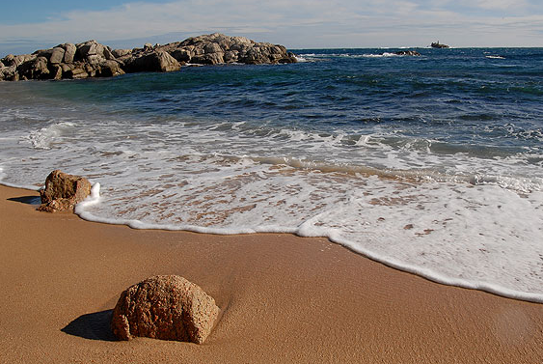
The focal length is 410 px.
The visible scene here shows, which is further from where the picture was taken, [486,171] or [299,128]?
[299,128]

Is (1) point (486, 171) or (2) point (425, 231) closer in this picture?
(2) point (425, 231)

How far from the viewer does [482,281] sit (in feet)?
9.58

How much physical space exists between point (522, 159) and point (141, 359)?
6.27 m

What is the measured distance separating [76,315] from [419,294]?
88.3 inches

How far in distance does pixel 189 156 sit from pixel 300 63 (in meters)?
38.0

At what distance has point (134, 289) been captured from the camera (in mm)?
2321

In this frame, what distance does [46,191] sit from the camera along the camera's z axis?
15.0ft

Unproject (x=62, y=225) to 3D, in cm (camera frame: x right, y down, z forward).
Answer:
(-205, 43, 406)

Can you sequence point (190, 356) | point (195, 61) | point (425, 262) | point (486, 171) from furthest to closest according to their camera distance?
point (195, 61)
point (486, 171)
point (425, 262)
point (190, 356)

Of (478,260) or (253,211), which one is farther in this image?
(253,211)

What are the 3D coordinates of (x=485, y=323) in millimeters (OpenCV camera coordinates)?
(1315, 871, 2483)

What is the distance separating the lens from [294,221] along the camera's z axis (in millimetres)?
4016

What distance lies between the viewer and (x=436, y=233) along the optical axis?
12.2 feet

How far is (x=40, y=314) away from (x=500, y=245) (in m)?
3.50

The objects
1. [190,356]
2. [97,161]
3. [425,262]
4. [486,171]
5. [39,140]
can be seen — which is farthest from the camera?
[39,140]

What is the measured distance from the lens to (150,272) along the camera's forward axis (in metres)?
3.13

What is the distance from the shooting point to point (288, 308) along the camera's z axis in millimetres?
2649

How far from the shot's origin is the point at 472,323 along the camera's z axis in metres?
2.49

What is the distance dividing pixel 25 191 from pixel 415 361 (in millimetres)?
4933

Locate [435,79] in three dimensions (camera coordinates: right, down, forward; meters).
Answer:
(7.37, -4.58, 18.47)

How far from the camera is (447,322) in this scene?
8.22ft

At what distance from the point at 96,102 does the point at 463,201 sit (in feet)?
47.1
